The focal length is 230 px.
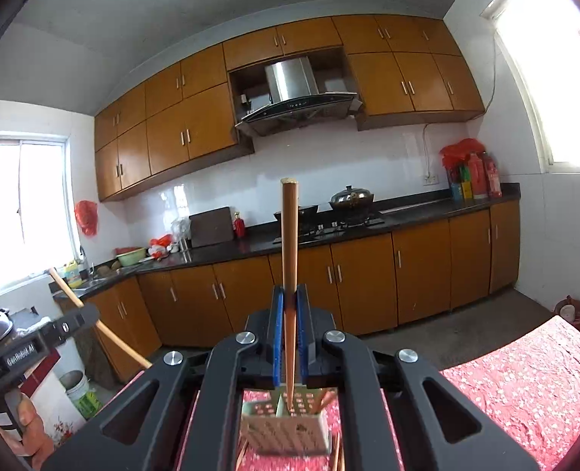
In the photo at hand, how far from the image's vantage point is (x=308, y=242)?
4.537 feet

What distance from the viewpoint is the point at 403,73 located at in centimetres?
128.8

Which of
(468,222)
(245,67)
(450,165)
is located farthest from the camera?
(450,165)

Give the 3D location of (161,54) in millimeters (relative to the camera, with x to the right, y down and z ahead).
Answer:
(-1305, -1837, 1571)

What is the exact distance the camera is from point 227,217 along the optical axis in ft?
6.459

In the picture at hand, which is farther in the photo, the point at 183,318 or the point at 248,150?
the point at 248,150

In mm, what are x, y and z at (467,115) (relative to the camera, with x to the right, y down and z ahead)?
(1512, -1015, 1372)

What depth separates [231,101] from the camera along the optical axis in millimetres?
1483

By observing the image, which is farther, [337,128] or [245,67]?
[337,128]

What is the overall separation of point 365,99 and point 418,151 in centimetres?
71.4

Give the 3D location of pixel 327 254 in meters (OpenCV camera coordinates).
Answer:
(0.220, 0.114, 1.380)

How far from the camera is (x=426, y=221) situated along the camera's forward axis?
1.264 meters

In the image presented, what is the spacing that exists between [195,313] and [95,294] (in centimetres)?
77.6

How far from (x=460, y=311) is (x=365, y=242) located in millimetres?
983

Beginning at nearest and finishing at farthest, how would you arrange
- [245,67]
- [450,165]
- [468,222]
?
[468,222] → [245,67] → [450,165]

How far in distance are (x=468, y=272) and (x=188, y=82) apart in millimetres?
2578

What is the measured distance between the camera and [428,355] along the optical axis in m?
1.078

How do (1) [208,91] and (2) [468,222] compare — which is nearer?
(2) [468,222]

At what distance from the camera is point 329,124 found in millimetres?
1786

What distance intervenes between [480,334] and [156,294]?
2347 mm

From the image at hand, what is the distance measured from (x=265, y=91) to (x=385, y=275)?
5.779 ft

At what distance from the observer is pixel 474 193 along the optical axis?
141.2 cm

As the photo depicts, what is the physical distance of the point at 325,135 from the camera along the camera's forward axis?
1806 millimetres
